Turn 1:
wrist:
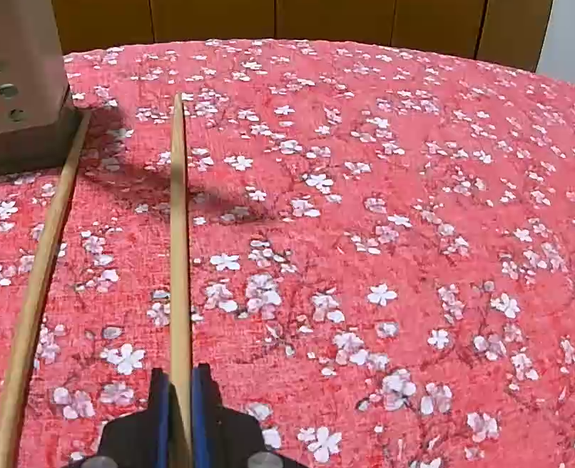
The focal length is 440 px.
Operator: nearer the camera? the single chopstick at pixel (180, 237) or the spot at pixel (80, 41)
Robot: single chopstick at pixel (180, 237)
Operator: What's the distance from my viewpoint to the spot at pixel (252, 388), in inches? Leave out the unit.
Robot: 5.0
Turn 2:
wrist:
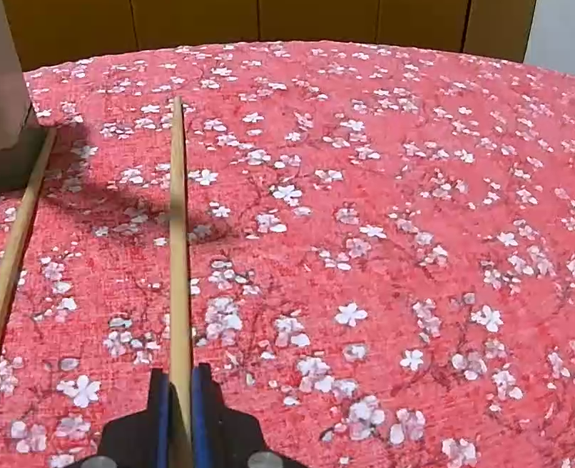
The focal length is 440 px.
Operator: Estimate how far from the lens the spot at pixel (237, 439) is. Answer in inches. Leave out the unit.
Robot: 3.3
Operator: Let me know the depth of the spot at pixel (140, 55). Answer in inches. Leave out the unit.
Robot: 11.7
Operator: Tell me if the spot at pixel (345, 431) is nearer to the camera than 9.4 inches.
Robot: yes
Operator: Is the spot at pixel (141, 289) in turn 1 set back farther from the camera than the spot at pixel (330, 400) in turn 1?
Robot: yes
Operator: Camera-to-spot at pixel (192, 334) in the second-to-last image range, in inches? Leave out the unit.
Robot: 5.5
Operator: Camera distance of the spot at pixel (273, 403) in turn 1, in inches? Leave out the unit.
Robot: 4.9
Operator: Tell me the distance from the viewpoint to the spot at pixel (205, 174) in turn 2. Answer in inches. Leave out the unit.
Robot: 7.9
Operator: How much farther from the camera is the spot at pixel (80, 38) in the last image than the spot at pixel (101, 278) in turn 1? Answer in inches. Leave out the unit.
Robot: 38.7
